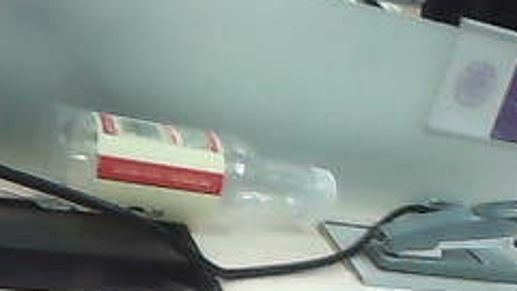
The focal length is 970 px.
For a 12 cm opening, is the plastic bottle at 190,175 narrow enough? yes
Please estimate the real-world length of the plastic bottle at 190,175, taking its longest visible dimension. In centimeters, please. Just the number. 19.5
